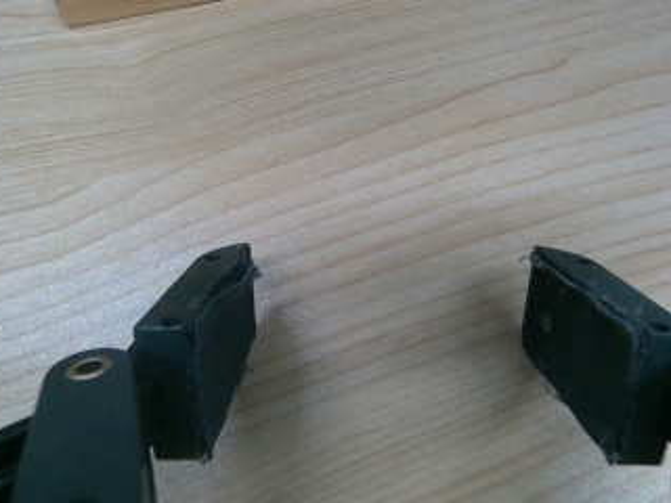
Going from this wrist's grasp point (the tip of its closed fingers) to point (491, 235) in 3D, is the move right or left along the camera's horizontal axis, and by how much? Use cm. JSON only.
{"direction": "right", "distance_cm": 3.0}

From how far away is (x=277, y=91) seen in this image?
0.150 m

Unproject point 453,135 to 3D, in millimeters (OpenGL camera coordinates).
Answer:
(36, 36, -139)

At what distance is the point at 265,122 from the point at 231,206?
3.3cm

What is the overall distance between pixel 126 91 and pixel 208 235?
6.6 cm

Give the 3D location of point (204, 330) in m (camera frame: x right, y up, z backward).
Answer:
(-0.020, -0.012, -0.070)

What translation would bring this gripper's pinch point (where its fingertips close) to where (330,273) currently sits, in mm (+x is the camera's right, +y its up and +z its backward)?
(-14, 2, -4)

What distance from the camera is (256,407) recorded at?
0.333 feet

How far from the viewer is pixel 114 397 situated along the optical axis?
0.059 metres

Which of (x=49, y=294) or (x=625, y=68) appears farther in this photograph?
(x=625, y=68)

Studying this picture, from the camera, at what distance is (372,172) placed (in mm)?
133

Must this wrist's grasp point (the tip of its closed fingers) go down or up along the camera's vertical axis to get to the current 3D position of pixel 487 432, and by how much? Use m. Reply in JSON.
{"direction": "down", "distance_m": 0.032}

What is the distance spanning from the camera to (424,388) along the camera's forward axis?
0.336ft

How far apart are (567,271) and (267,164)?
0.087 metres

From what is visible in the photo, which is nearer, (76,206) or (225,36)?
(76,206)

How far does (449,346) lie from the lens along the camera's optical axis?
0.107 metres

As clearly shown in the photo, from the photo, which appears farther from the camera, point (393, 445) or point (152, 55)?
point (152, 55)

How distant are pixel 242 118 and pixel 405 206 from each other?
60mm

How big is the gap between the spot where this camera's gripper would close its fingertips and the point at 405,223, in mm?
20

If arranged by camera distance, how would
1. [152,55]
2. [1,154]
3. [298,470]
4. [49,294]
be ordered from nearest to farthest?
[298,470] → [49,294] → [1,154] → [152,55]

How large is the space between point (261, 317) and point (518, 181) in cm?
8.2

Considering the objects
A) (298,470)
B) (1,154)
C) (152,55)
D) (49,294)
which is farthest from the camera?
(152,55)

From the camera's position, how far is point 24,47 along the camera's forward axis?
163mm

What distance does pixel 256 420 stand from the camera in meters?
0.100

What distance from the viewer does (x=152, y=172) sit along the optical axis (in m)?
0.134

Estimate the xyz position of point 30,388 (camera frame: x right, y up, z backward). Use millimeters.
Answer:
(-69, -31, -104)

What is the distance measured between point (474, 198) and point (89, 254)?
0.106 metres
